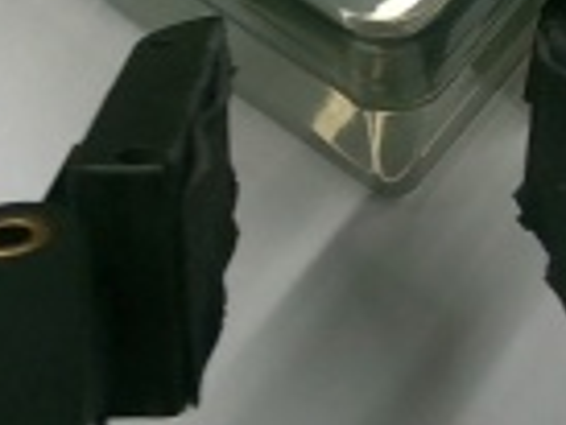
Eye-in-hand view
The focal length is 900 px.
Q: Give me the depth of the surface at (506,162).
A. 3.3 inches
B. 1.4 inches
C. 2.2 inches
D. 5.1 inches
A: D
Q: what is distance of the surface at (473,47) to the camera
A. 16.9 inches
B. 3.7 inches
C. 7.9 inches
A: B
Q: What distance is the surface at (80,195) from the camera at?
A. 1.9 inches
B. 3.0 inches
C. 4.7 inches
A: B
